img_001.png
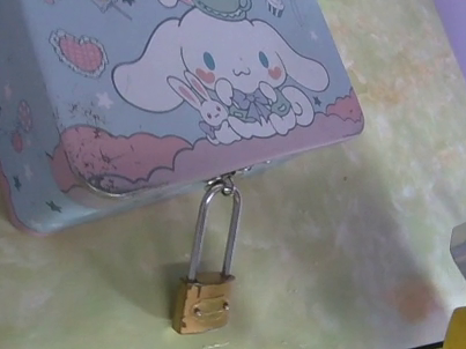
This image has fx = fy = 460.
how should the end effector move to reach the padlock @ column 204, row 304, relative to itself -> My fingers reach the padlock @ column 204, row 304 once I move 0.01 m left, 0.09 m down and 0.09 m forward.
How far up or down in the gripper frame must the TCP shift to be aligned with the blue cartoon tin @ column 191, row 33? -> Relative to where the jaws point in the wrist view, the blue cartoon tin @ column 191, row 33 is 0.03 m up.
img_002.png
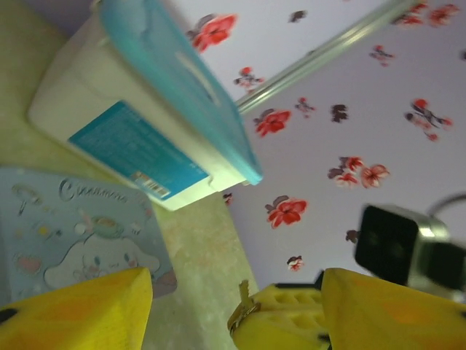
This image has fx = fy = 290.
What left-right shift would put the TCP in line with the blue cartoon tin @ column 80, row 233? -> The side-to-side move that centers the gripper on the blue cartoon tin @ column 80, row 233 is 0.13 m left.
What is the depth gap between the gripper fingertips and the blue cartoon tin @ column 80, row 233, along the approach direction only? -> Projected onto the approach axis, the distance from the fingertips to the blue cartoon tin @ column 80, row 233 comes to 0.12 m.
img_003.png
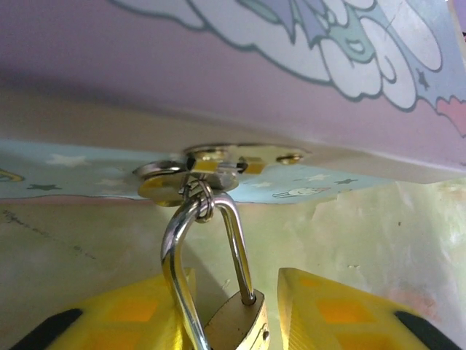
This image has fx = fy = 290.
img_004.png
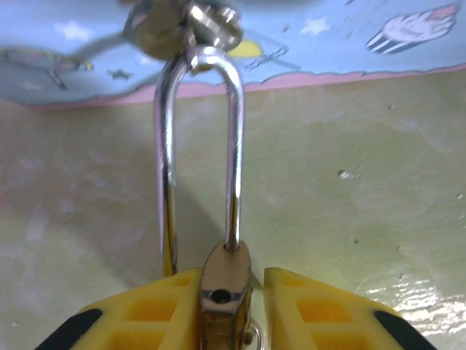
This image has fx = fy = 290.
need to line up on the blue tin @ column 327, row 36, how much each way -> The end effector points straight at the blue tin @ column 327, row 36 after shifting 0.02 m right and 0.07 m up.
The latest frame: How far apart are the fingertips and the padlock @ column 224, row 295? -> The Euclidean distance from the gripper fingertips to the padlock @ column 224, row 295 is 0.03 m.
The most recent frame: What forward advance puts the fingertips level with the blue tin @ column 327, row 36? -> For the fingertips to be even with the blue tin @ column 327, row 36, the arm must advance 0.01 m.
